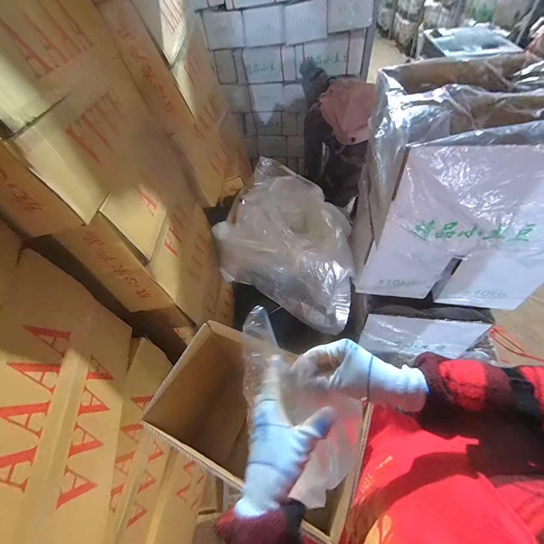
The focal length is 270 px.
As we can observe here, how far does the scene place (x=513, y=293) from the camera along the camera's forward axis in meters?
0.835

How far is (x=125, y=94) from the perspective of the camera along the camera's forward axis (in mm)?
630

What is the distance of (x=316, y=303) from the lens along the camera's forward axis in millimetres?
1047

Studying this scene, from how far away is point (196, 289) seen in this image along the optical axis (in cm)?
85.9

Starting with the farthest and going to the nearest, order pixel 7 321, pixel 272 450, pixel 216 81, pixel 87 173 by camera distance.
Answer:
pixel 216 81 > pixel 87 173 > pixel 7 321 > pixel 272 450

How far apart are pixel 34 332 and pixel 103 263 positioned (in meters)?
0.201

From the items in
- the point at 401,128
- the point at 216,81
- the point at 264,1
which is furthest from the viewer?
the point at 264,1

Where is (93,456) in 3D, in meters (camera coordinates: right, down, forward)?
(-0.296, 0.306, 0.440)

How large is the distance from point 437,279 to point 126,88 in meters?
1.034

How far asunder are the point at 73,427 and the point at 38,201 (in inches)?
14.03

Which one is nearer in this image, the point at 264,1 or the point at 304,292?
the point at 304,292

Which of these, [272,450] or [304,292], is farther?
[304,292]

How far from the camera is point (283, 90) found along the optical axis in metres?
1.869

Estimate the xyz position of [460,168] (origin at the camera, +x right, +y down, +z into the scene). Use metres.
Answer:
(0.371, -0.203, 0.522)

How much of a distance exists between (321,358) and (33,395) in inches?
15.94

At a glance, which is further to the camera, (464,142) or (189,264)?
(189,264)

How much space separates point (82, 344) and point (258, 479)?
1.294ft

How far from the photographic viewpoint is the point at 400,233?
686 mm

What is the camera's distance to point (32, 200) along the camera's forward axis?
1.343 feet

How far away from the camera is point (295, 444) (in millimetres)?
290

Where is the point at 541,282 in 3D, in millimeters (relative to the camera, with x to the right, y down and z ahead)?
(791, 31, 779)

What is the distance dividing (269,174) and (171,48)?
47.9cm

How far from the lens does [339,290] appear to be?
985 mm
